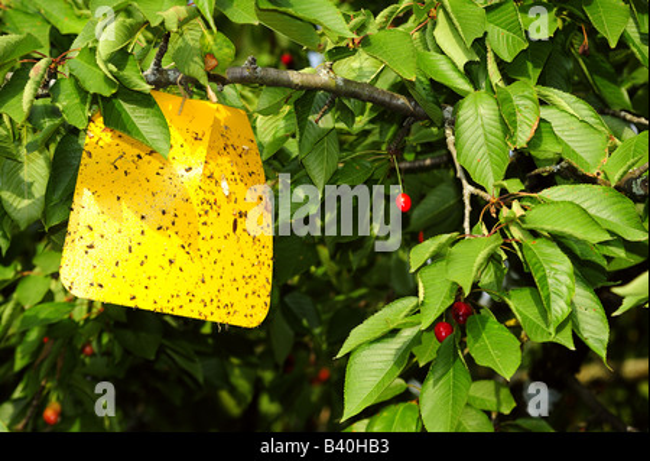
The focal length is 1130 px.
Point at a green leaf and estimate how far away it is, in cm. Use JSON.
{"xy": [481, 139], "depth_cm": 113.0}
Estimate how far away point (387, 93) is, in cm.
124.9
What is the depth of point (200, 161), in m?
1.053
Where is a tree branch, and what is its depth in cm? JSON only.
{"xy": [296, 84], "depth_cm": 116.7}
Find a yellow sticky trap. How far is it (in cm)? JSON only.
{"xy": [171, 218], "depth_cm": 102.1}
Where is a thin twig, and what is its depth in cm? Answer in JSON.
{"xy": [461, 174], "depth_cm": 120.0}
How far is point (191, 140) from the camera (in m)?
1.063
